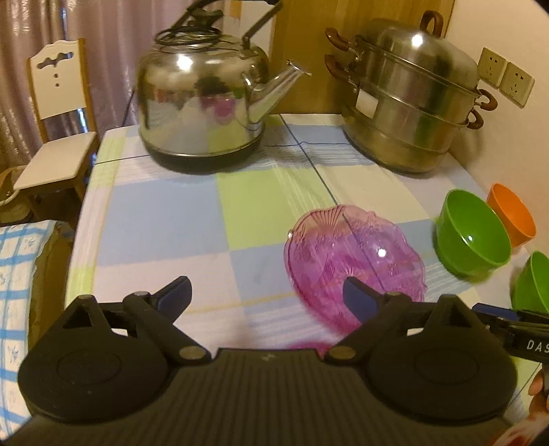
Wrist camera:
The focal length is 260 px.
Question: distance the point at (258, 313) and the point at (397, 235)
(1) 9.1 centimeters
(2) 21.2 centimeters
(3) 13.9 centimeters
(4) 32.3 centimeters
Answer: 2

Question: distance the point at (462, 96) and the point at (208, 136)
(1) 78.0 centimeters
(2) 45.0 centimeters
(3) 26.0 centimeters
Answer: 2

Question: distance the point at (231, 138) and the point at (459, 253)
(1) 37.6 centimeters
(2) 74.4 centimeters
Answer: 1

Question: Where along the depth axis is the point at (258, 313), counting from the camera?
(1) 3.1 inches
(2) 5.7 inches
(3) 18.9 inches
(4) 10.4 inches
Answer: 4

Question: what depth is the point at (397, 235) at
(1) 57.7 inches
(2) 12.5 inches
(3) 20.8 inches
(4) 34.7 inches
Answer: 2

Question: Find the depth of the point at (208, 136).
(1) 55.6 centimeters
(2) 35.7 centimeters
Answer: 2

